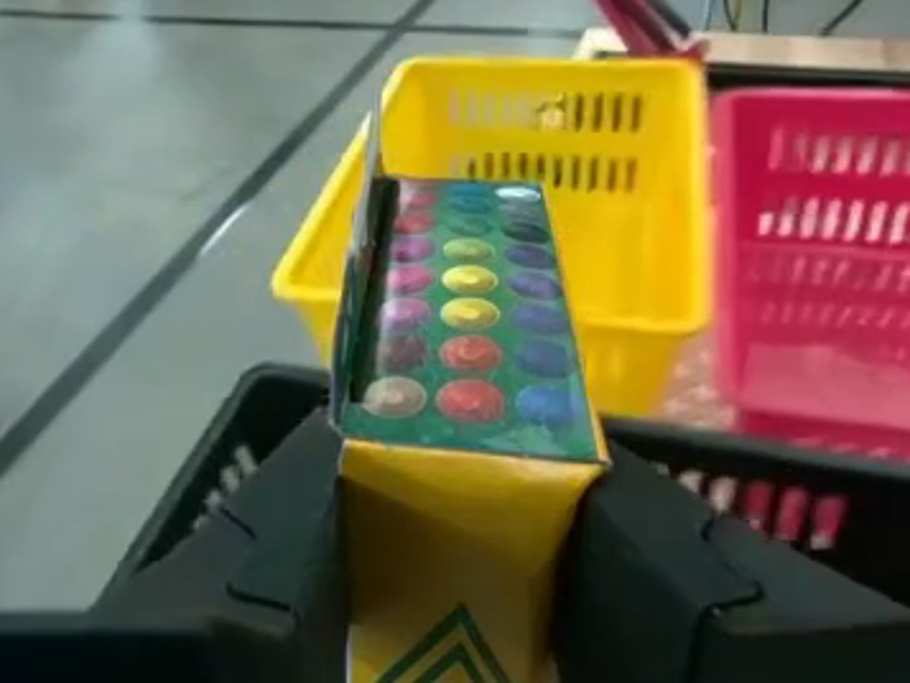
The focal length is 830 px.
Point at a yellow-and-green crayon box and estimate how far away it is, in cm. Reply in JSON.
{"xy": [472, 460], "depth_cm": 8.1}
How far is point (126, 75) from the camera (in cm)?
312.8
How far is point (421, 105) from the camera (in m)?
0.34
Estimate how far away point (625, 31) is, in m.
0.56
